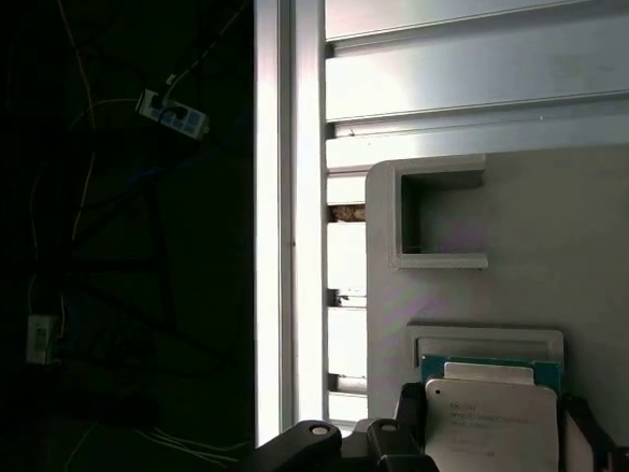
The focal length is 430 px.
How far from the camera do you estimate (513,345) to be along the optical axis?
0.482 ft

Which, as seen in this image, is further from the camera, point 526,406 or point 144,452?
point 144,452

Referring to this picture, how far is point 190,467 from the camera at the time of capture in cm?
102.4

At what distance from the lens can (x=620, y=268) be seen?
13.9cm

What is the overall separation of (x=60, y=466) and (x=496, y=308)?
1.430 m

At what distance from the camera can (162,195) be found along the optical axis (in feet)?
3.503

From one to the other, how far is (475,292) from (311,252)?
66 mm

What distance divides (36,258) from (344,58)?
52.47 inches

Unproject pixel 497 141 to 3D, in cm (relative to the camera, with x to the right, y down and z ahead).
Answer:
(6.9, -3.6, 16.1)

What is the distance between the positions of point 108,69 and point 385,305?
1.236m

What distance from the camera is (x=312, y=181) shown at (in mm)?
178

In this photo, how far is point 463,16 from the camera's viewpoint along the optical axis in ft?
0.546

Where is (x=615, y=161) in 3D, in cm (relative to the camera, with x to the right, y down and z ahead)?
(10.2, -2.5, 14.5)

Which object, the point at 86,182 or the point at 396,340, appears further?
the point at 86,182

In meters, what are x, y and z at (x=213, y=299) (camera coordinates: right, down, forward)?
(-0.241, 0.151, 1.011)

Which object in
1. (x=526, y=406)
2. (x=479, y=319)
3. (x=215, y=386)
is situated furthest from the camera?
(x=215, y=386)

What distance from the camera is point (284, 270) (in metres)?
0.180

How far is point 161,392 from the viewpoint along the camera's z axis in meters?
1.058

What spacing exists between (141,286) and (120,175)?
0.977 ft

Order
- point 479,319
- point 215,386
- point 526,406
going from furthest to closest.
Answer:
point 215,386 > point 479,319 > point 526,406

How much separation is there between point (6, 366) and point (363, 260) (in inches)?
57.37

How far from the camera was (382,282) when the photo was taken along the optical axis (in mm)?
167

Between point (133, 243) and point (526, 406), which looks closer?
point (526, 406)
